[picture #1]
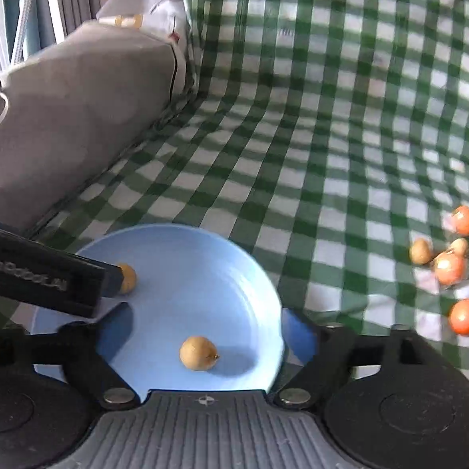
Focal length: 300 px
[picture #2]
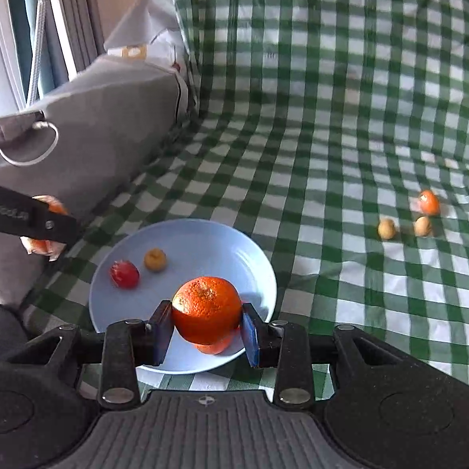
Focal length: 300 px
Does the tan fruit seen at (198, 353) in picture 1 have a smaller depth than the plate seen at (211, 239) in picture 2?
Yes

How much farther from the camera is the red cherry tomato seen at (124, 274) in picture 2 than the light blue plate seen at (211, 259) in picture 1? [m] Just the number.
0.052

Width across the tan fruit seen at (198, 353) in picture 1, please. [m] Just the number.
0.027

